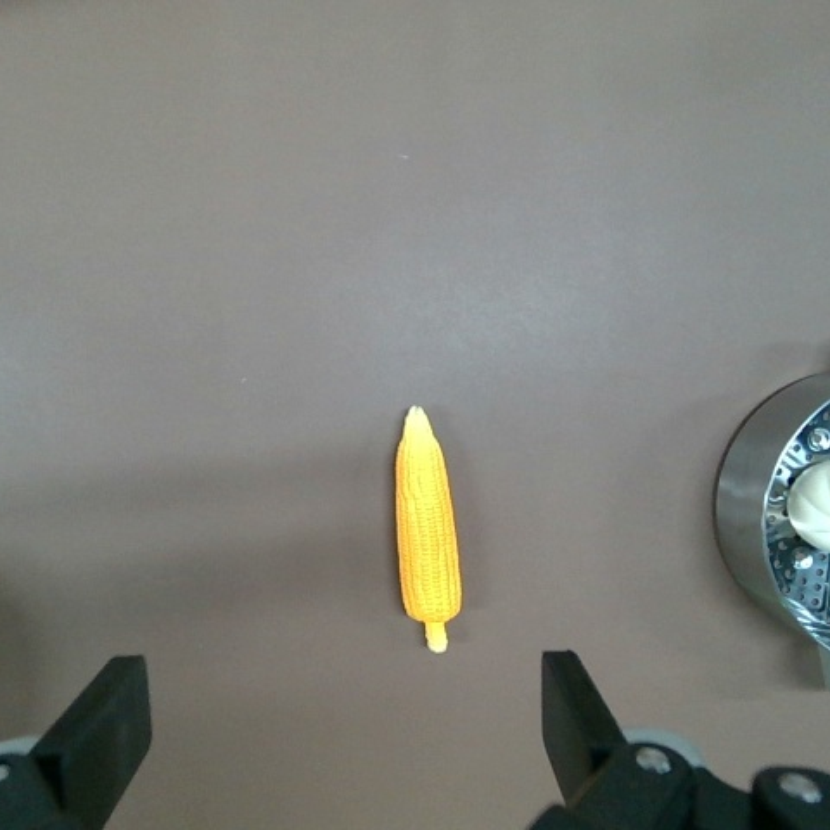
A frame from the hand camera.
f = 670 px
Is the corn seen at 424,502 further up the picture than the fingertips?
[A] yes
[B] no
A
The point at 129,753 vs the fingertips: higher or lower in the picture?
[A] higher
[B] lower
B
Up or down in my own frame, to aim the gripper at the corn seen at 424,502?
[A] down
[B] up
A
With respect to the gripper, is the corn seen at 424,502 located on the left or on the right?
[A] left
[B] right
B
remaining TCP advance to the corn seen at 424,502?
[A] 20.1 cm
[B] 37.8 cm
B
